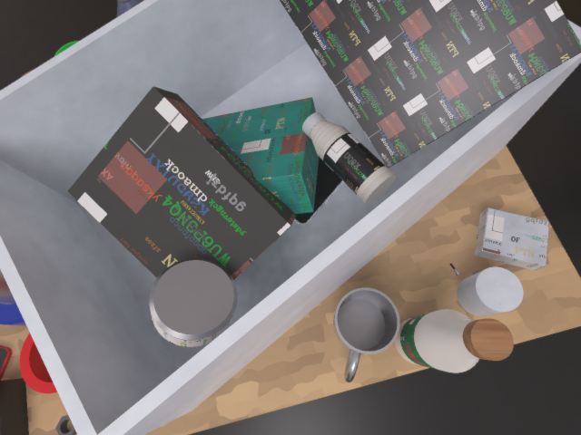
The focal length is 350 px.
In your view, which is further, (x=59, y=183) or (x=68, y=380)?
(x=59, y=183)

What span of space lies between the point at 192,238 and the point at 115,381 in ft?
0.521

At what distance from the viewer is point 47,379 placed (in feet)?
1.551

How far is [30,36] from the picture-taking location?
2029 mm

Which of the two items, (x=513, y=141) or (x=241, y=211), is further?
(x=513, y=141)

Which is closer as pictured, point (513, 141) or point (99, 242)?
point (99, 242)

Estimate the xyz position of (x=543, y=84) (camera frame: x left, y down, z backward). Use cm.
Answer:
(-24.7, -13.0, -34.2)

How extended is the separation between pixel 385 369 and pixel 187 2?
554 mm

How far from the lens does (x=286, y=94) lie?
0.633 meters

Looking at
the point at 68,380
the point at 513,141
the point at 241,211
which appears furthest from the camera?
the point at 513,141

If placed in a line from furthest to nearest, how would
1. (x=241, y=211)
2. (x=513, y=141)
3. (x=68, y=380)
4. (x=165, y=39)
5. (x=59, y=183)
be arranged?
(x=513, y=141) → (x=59, y=183) → (x=165, y=39) → (x=241, y=211) → (x=68, y=380)

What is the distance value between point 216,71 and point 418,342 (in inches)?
19.66

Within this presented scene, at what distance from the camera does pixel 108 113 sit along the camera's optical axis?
19.99 inches

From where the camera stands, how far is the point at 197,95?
591mm

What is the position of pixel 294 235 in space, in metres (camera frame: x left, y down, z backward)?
(-0.006, 0.027, -0.542)

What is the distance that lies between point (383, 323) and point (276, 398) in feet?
0.579

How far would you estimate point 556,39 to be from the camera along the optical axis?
12.04 inches

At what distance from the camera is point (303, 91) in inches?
24.88

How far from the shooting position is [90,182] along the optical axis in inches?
15.44

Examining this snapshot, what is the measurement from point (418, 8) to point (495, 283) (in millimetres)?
323

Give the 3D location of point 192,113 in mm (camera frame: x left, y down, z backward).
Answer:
(113, -120, -405)

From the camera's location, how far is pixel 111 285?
48.8 centimetres

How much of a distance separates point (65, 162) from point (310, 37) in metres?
0.401
